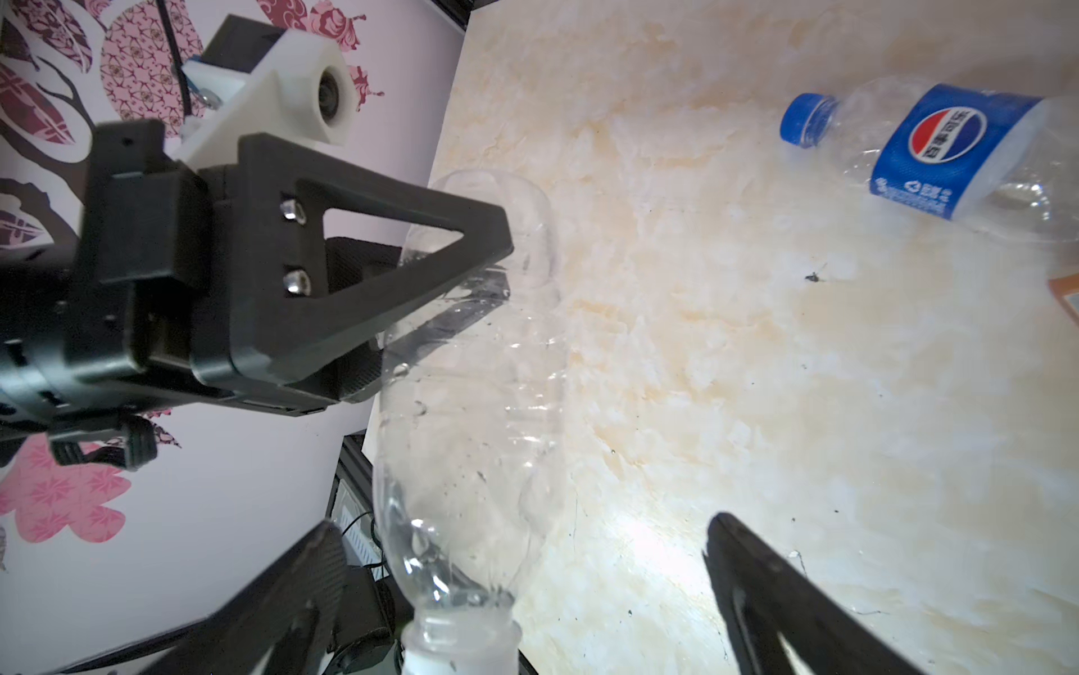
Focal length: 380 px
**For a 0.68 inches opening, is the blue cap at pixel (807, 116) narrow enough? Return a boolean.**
false

